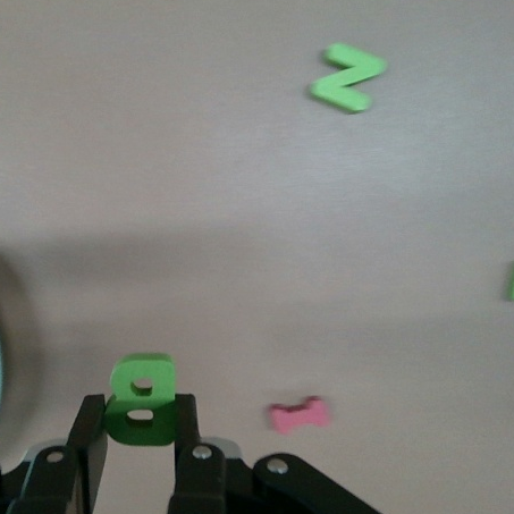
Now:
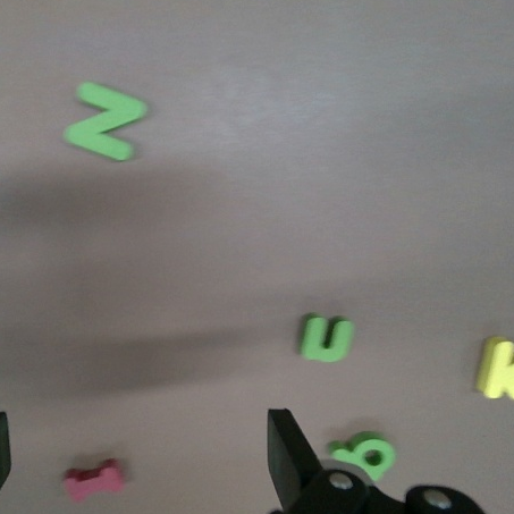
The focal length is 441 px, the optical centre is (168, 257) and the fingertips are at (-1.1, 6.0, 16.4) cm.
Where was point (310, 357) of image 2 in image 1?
out of view
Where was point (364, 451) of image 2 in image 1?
out of view
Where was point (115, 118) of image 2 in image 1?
[357, 74]
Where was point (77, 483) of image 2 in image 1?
[285, 417]
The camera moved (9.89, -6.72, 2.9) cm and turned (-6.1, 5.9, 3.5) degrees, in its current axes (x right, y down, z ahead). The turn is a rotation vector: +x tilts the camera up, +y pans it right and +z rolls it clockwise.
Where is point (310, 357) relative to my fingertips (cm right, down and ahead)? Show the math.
Same point in image 1: out of view, so can't triangulate
Depth by eye ≈ 23.3 cm
Right of the camera ≈ 7.6 cm
Down from the camera ≈ 5.4 cm
From the fingertips = (right, down, depth) − fingertips = (7.6, 5.4, 23.3) − (-1.1, 6.0, 16.4) = (8.7, -0.6, 6.9) cm
Is that point where the fingertips would close? no
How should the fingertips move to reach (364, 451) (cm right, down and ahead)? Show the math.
Same point in image 1: out of view, so can't triangulate
Depth by eye ≈ 24.6 cm
Right of the camera ≈ 11.1 cm
Down from the camera ≈ 11.0 cm
From the fingertips = (right, down, depth) − fingertips = (11.1, 11.0, 24.6) − (-1.1, 6.0, 16.4) = (12.2, 5.0, 8.2) cm
Is that point where the fingertips would close? no
